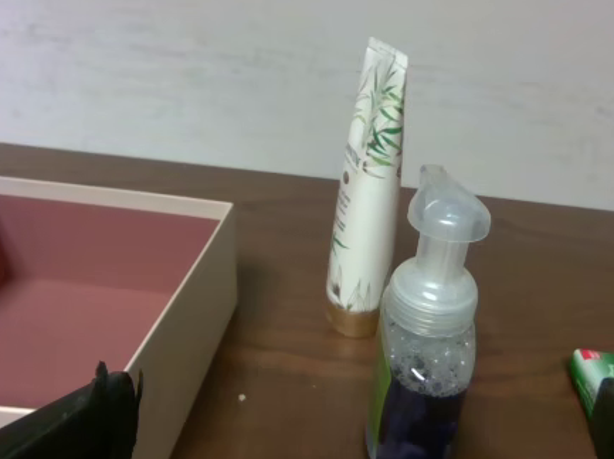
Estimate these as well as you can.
hand lateral shift for the green soap pack (centimeters) = right by 16.2
the white Pantene tube lateral offset from jaws (centimeters) = right by 0.4
tool tip to the white Pantene tube along axis (centimeters) = 21.4
jaw tips to the green soap pack forward along the gripper's pointing direction (centimeters) = 18.5
